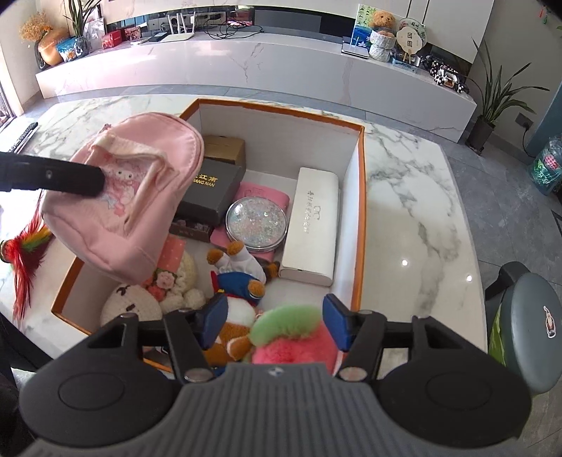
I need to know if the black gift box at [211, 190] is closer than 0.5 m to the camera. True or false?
True.
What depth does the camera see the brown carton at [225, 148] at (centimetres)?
32.5 cm.
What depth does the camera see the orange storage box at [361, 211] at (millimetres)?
219 mm.
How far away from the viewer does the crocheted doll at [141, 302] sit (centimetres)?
19.2 cm.
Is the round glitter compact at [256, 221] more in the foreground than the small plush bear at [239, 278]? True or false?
False.
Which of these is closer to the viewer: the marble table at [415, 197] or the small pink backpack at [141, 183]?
The small pink backpack.
